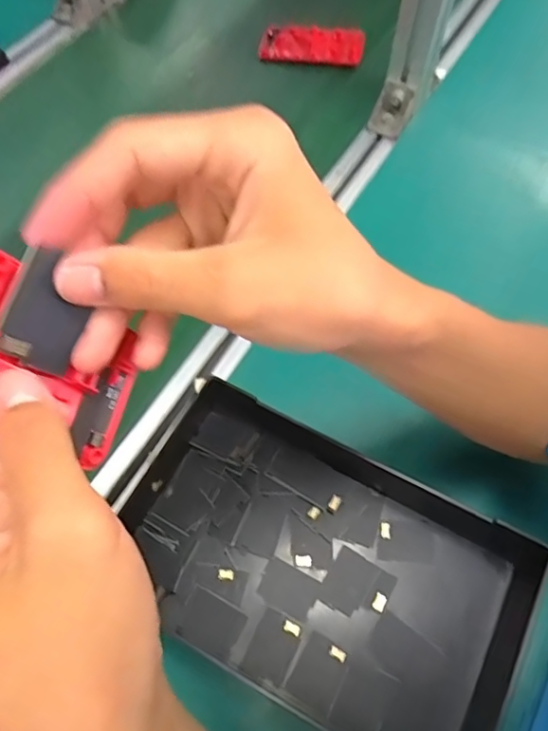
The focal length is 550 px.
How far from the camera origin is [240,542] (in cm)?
38.2

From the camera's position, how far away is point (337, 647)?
14.03 inches

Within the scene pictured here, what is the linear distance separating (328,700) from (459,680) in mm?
87

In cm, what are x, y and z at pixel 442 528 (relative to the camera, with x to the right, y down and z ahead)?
(12.2, 11.8, 40.0)

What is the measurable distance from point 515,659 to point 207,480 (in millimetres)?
241

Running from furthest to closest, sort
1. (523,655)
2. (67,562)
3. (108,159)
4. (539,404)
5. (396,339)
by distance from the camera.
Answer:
(523,655) → (539,404) → (396,339) → (108,159) → (67,562)

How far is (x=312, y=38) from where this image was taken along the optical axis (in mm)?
692

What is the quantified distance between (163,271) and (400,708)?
311 millimetres

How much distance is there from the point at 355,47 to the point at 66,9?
376mm

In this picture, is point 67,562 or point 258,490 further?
point 258,490

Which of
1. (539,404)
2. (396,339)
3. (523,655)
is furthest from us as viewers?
(523,655)

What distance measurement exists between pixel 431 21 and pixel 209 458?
47.4 cm

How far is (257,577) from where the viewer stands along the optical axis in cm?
37.3

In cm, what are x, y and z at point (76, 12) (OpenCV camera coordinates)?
(-25.9, -45.9, 72.4)

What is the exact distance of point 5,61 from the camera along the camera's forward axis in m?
0.689

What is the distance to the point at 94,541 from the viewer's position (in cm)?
15.4

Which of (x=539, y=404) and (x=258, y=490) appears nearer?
(x=539, y=404)

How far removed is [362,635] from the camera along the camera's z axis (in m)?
0.360

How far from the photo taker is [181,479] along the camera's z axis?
402 millimetres

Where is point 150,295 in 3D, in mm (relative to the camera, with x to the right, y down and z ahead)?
(-44, -24, 194)

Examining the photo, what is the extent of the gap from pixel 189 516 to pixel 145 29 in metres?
0.955

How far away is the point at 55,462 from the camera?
0.163 meters
